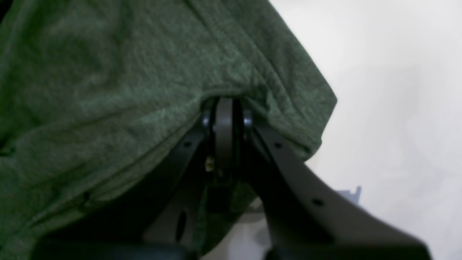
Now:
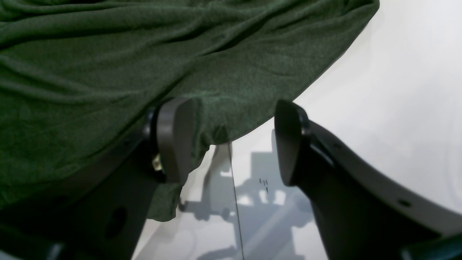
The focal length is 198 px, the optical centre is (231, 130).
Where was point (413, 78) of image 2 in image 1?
[395, 189]
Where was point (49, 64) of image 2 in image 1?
out of view
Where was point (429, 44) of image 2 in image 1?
[423, 143]
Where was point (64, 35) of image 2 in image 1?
out of view
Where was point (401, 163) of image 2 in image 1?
out of view
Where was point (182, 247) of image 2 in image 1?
out of view
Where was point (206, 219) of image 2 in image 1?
out of view
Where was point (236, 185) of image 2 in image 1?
out of view
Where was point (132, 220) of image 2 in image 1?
on the gripper
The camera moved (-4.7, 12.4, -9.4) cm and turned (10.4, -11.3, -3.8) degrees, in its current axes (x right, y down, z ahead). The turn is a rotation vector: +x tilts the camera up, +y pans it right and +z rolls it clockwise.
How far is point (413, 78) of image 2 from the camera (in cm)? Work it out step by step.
Same point in image 1: (395, 189)
Lens distortion: small
Corrected for the turn = (395, 189) rotated by (-10.4, 11.3, 3.8) degrees = (489, 267)
Disparity in y = 267 - 78 = 189 px
Pixels from centre = 267 - 130 = 137 px
Depth = (focal length · move down - pixels from centre · move ahead) / disparity = (198 · 12.4 - 137 · (-9.4)) / 189 = (2455.2 - (-1287.8)) / 189 = 3743 / 189 = 19.8 cm
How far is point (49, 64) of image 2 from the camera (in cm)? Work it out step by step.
Same point in image 1: out of view, so can't triangulate
Estimated depth ≈ 23.2 cm
